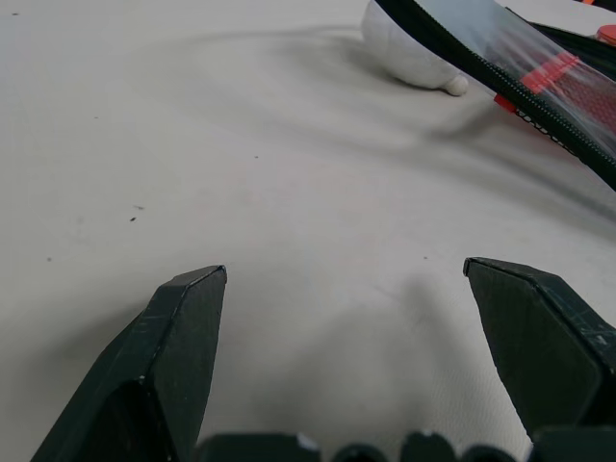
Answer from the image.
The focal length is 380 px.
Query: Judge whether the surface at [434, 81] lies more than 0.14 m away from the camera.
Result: yes
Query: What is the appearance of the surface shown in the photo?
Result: The surface is pale, off-white and largely plain, with a few small dark specks on it.
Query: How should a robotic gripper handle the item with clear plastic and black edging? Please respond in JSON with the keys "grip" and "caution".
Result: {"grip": "Grasp the black edging gently but securely.", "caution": "Avoid pulling sharply on the clear plastic, as it may crease or tear."}
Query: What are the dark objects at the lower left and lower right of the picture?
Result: They appear to be the two fingers of the gripper on which the camera is mounted.
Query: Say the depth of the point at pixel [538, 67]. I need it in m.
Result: 0.175 m
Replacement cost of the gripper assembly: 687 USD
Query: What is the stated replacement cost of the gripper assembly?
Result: The stated replacement cost of the gripper assembly is 687 USD.
